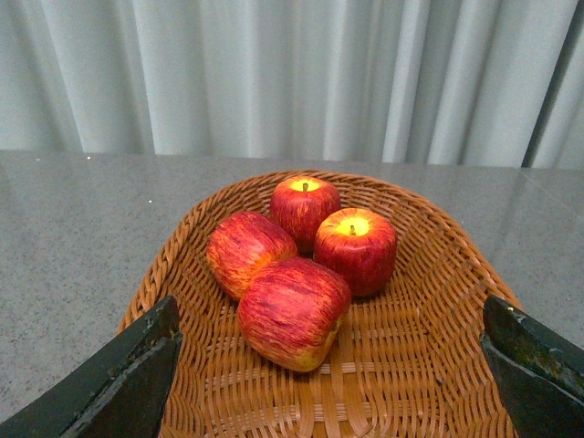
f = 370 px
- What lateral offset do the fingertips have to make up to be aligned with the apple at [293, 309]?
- left: 0.8 centimeters
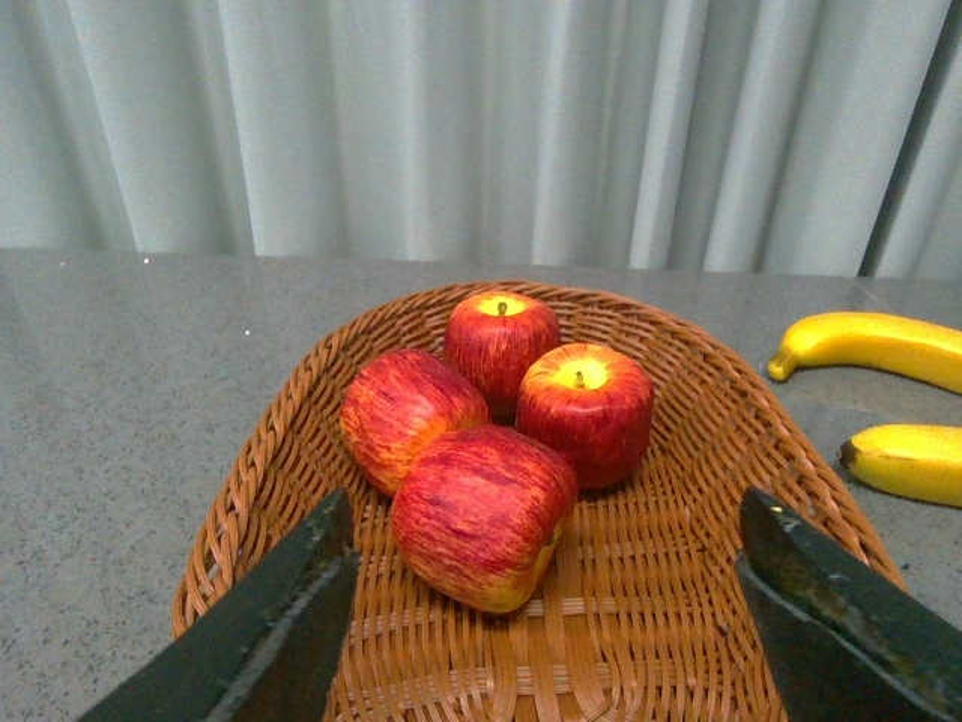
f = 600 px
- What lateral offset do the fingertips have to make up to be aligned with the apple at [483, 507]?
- left: 0.8 centimeters
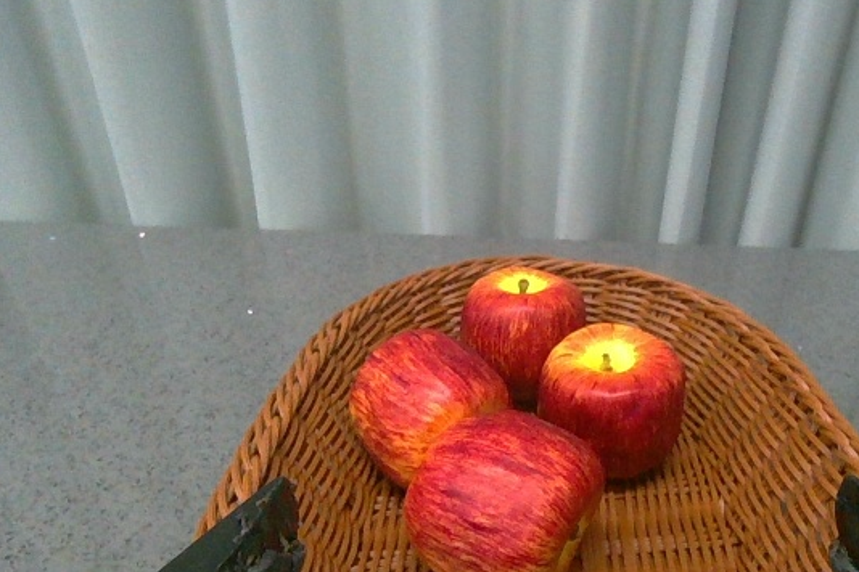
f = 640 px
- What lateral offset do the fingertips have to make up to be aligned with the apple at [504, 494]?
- left: 0.7 centimeters
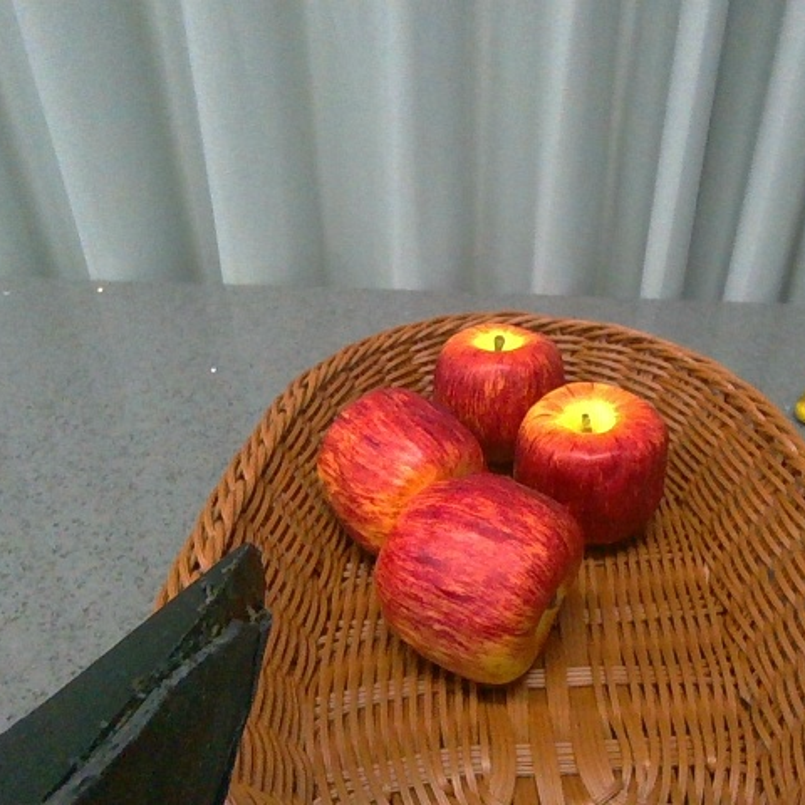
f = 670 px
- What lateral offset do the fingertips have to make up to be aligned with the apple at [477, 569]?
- left: 0.8 centimeters
